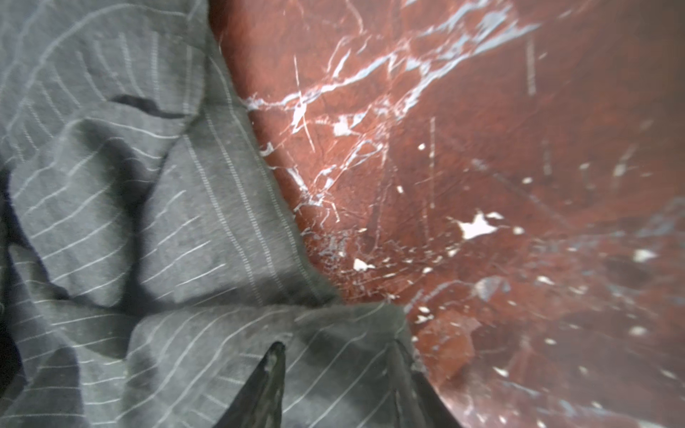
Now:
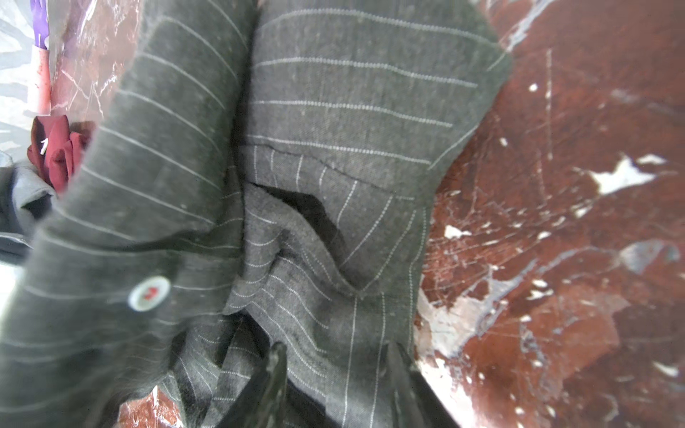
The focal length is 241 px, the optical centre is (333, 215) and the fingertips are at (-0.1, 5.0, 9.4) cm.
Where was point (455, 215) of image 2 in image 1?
[362, 250]
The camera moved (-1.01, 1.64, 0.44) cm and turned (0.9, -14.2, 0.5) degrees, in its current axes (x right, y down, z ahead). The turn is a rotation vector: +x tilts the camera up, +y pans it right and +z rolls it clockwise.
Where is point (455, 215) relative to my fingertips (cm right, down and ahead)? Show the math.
Same point in image 1: (362, 250)
Lens distortion: small
With the camera's turn undone = (362, 250) rotated by (-0.9, 14.2, -0.5) degrees = (426, 256)
Parallax in y = 256 - 215 = 41 px
Pixels from centre = 256 - 215 = 41 px
Depth = (focal length * move down - pixels from centre * move ahead) / parallax = (241 * 1.64 - 41 * 0.44) / 41 = (395.24 - 18.04) / 41 = 377.2 / 41 = 9.2 cm
Right of the camera = (x - centre x) * depth / focal length = (455 - 333) * 9.2 / 241 = 4.7 cm
Down from the camera = (y - centre y) * depth / focal length = (215 - 215) * 9.2 / 241 = 0.0 cm
From the fingertips = (right, down, depth) - fingertips = (4.7, 0.0, 9.2) - (-0.1, 5.0, 9.4) = (4.8, -5.0, -0.2) cm
Would closing now pinch that exact spot? no
